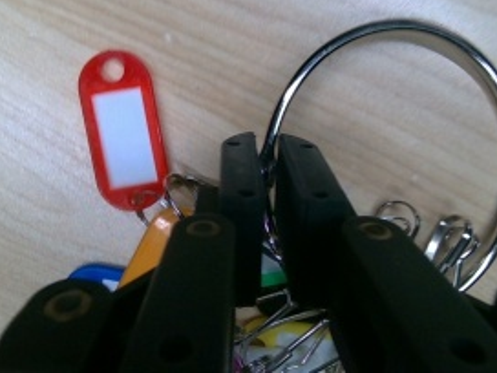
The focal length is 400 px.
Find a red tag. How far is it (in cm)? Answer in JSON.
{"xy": [123, 128], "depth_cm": 11.8}
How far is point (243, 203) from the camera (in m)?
0.07
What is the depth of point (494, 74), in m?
0.12
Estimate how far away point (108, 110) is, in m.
0.12
